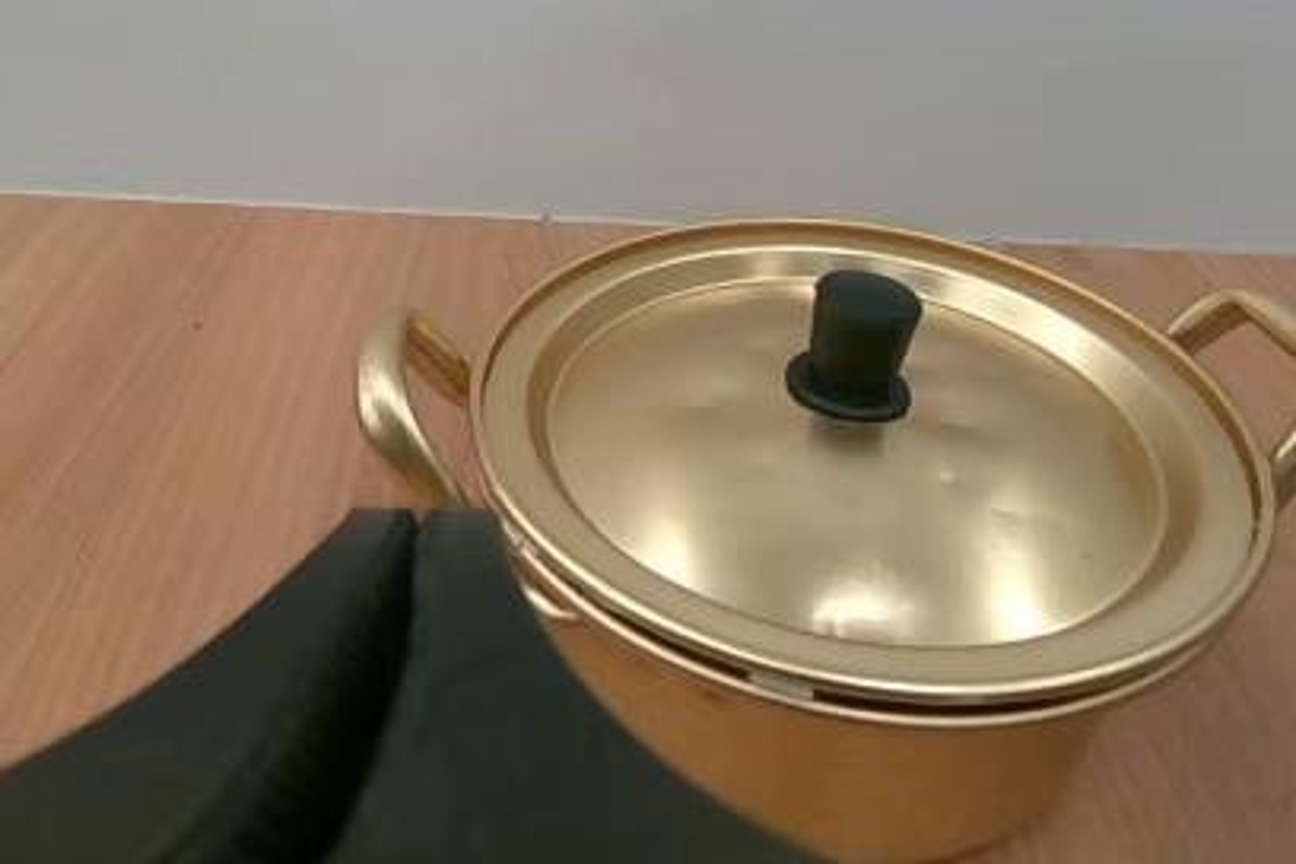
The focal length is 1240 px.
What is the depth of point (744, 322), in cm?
30.9
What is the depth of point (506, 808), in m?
0.063
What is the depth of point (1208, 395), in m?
0.273
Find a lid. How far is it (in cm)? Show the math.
Pixel: (919, 484)
Edges: (481, 443), (1267, 484)
Apparent size = sqrt((1267 - 481)^2 + (484 - 443)^2) = 787 px
Physical size ≈ 16.2 cm
Depth = focal length * physical size / apparent size = 1240 * 16.2 / 787 = 25.5 cm
